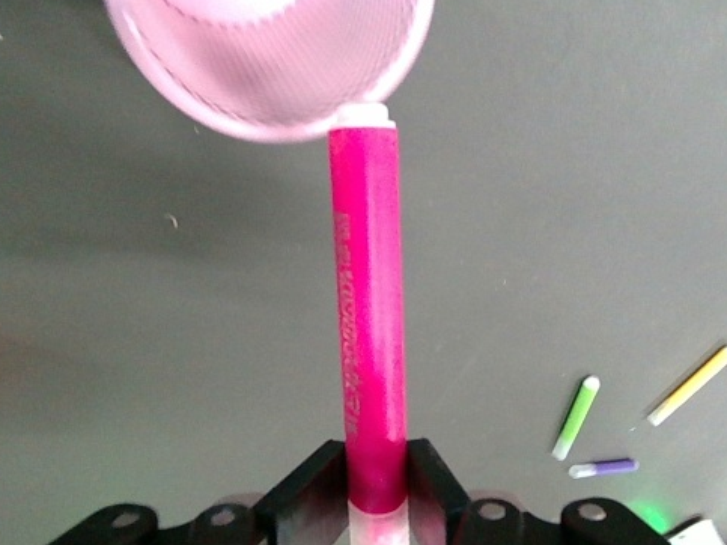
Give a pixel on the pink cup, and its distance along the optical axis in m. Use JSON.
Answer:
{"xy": [262, 23], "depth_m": 0.250}

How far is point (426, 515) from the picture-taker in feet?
0.383

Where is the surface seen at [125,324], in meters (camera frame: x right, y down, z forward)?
(-0.131, 0.029, 0.335)

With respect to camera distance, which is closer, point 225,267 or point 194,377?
point 225,267

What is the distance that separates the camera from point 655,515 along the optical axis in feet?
3.284

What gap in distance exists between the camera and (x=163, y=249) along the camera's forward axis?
1.027ft

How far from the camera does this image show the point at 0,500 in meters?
0.387

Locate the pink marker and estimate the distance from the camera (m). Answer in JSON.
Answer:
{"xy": [365, 297], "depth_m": 0.123}

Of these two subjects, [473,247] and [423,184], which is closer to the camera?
[423,184]

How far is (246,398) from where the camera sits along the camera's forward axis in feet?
1.341

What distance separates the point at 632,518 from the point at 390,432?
55 mm

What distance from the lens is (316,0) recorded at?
235mm

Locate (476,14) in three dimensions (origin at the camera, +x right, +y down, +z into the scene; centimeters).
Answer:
(5.7, -13.0, 28.8)

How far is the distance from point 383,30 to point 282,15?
77 mm

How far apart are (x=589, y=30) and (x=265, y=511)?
306mm

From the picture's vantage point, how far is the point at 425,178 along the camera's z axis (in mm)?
342

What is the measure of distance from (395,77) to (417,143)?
141 mm

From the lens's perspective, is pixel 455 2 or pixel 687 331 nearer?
pixel 455 2

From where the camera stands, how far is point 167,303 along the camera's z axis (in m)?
0.336
